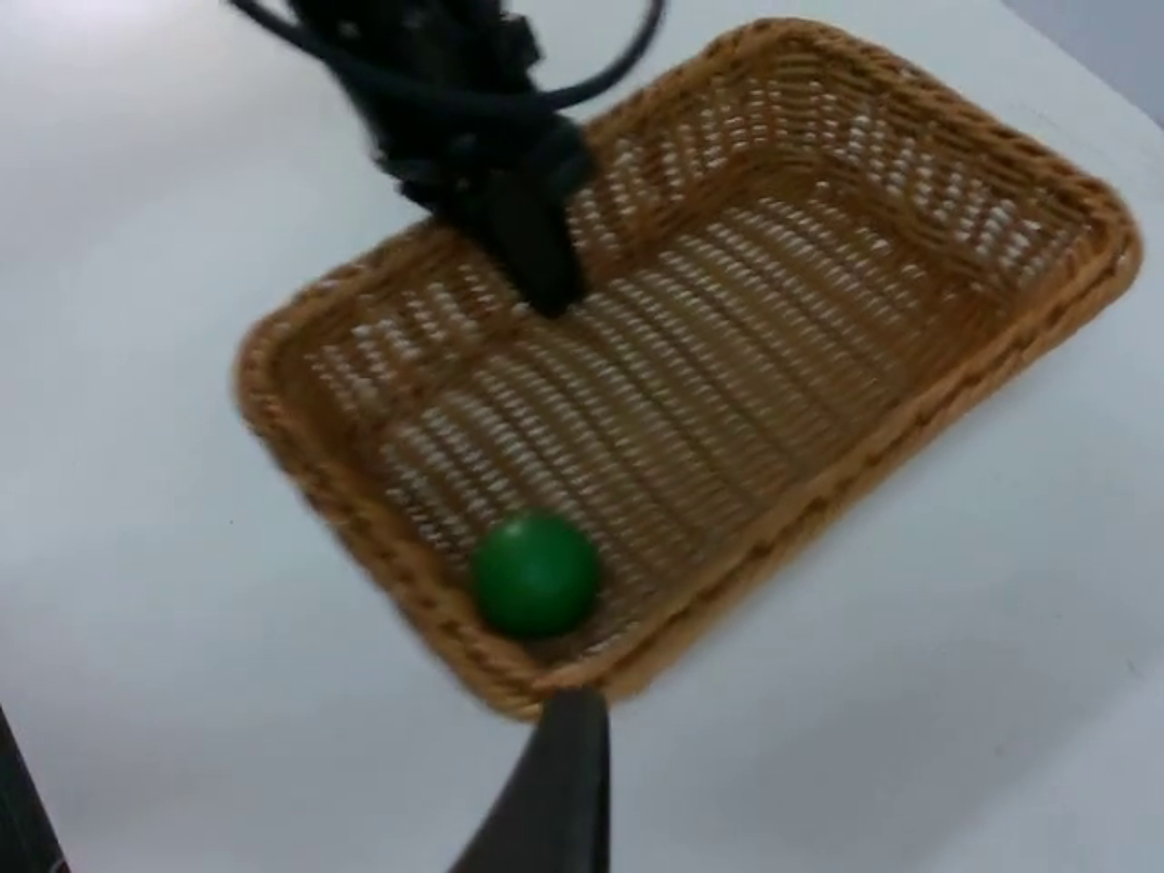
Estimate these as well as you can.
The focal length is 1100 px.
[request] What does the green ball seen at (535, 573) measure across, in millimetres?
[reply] Close to 55 mm.
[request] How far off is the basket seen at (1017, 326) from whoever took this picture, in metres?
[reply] The camera is 0.430 m from the basket seen at (1017, 326).
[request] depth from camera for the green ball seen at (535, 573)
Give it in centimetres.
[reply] Looks like 44.8 cm.
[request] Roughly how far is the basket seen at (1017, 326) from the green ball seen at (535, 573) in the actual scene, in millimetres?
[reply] That's roughly 211 mm.
